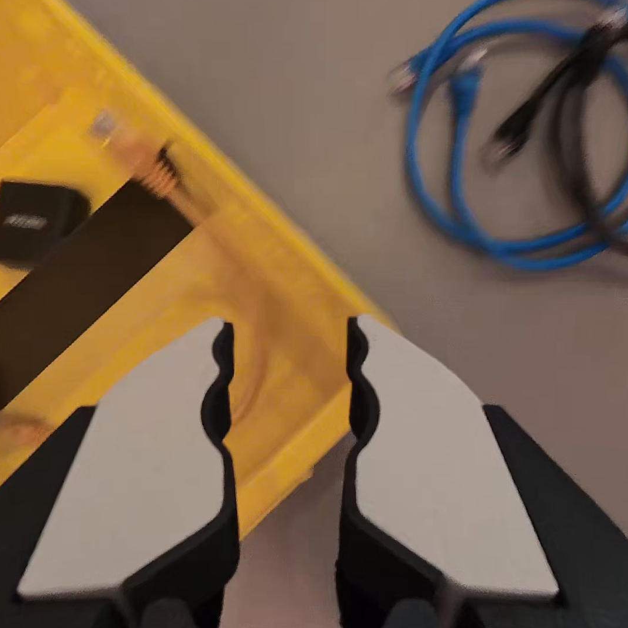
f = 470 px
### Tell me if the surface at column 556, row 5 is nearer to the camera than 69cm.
Yes

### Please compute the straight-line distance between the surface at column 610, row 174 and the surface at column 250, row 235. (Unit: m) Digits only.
0.216

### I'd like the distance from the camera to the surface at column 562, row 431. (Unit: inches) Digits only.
10.2

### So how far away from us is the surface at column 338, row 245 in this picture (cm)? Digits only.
28.8

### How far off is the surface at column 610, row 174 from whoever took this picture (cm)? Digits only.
28.9

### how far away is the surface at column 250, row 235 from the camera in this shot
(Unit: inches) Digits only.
8.7

